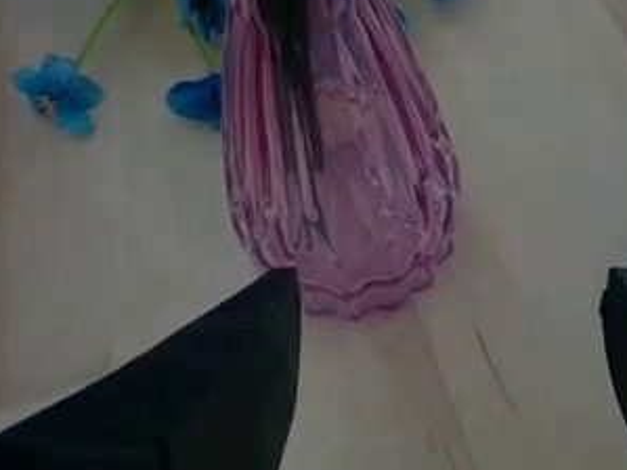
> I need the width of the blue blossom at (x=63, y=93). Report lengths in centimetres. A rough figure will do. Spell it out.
Two centimetres
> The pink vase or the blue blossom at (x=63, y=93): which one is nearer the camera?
The pink vase
